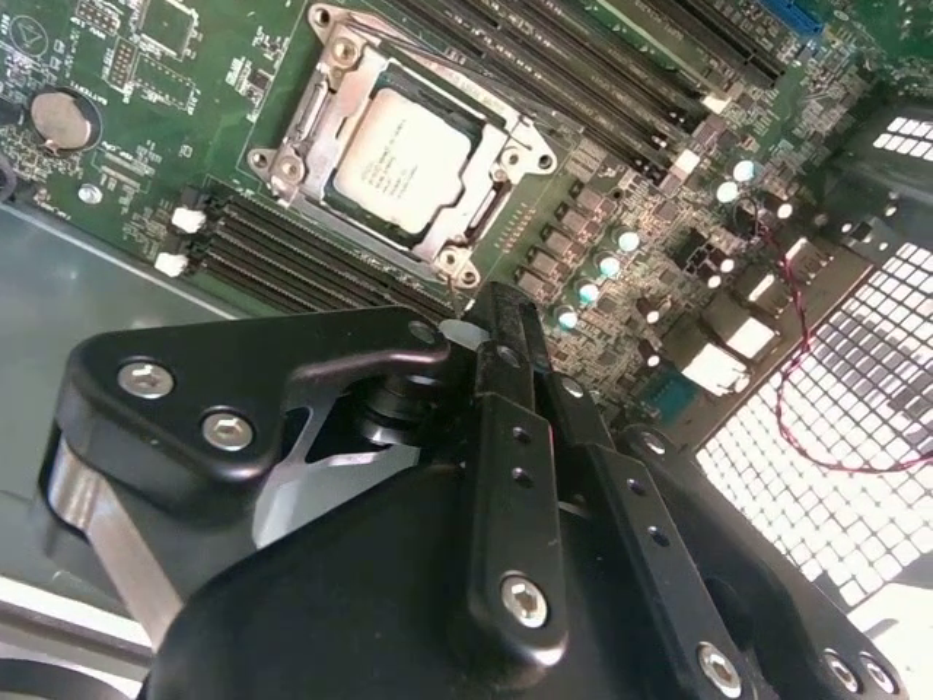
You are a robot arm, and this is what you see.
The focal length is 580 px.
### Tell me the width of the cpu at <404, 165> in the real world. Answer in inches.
1.8 in

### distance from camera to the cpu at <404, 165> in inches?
8.6 in

